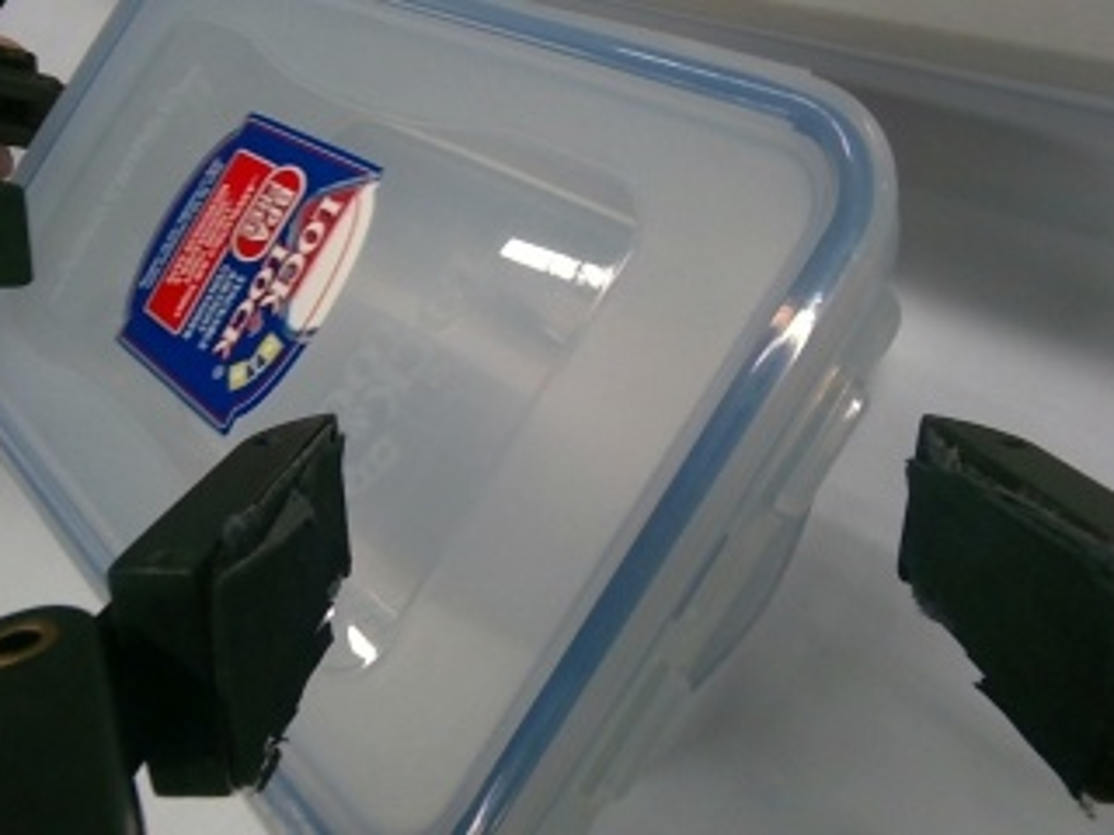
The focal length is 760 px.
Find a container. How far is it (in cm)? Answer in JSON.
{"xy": [485, 227], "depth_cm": 11.4}
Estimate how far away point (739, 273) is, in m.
0.095
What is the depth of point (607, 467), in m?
0.096
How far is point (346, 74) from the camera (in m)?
0.136
